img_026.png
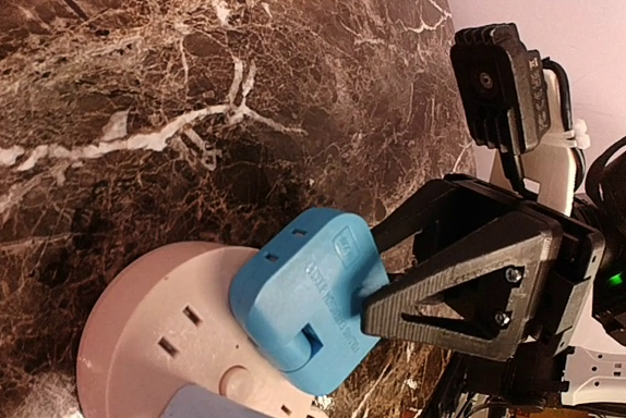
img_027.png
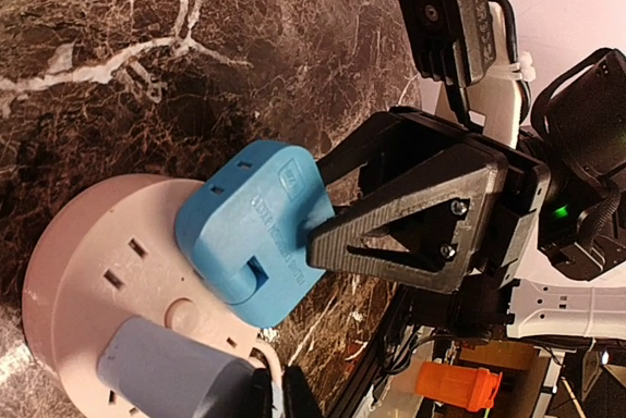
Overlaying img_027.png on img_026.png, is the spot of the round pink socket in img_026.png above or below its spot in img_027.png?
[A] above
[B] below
B
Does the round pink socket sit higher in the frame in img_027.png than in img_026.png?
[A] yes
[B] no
A
